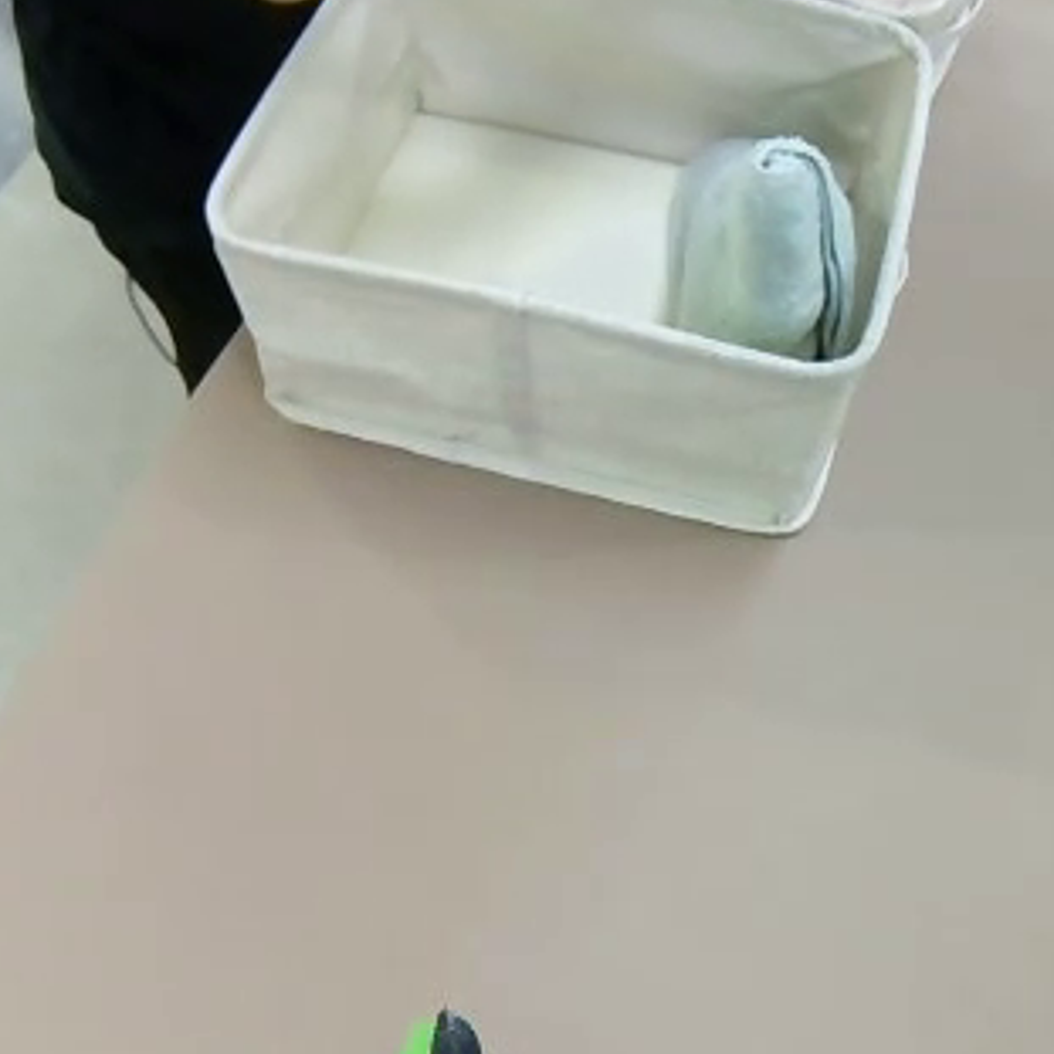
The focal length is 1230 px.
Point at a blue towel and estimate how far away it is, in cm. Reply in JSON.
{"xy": [760, 235], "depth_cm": 47.0}
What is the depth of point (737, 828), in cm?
54.2
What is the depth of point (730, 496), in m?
0.56
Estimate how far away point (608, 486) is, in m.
0.57
